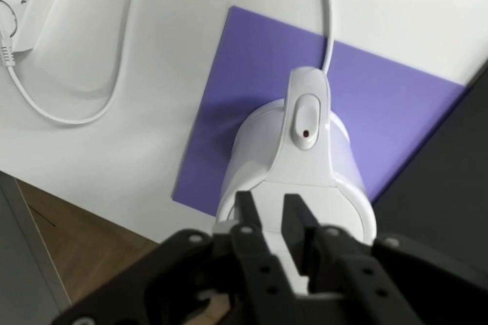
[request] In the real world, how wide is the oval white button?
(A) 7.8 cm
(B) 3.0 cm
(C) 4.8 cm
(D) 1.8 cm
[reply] (D) 1.8 cm
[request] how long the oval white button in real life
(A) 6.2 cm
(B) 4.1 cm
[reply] (B) 4.1 cm
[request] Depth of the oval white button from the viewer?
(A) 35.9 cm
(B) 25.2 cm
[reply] (B) 25.2 cm
